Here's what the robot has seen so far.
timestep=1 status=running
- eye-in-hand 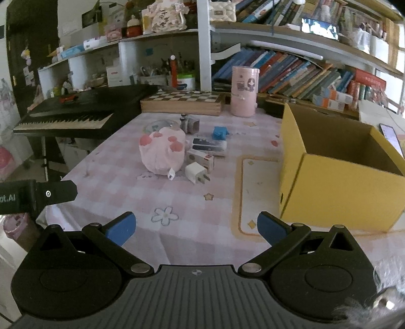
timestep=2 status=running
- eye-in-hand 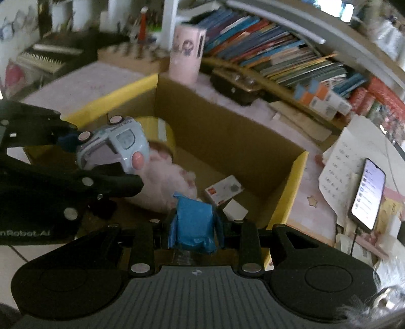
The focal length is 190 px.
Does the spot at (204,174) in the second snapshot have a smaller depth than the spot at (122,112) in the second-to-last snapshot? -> Yes
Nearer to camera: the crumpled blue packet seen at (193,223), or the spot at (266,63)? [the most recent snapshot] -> The crumpled blue packet seen at (193,223)
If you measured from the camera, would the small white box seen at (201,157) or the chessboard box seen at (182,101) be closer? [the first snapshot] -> The small white box
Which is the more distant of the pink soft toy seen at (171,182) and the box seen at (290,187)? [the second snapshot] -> The pink soft toy
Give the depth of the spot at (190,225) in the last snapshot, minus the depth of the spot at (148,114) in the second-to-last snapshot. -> -50.8 centimetres
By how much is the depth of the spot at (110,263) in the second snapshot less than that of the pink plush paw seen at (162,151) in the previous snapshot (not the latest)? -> 25.9 centimetres
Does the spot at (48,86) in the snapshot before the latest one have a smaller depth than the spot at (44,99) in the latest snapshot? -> No
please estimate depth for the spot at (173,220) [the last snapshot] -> 11.2 centimetres
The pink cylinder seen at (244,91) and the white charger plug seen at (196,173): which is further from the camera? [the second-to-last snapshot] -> The pink cylinder
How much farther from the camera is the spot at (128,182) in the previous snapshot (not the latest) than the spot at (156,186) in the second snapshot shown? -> 13.7 centimetres
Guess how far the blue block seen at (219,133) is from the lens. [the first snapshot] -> 44.1 centimetres
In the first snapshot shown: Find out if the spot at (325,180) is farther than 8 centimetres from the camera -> Yes
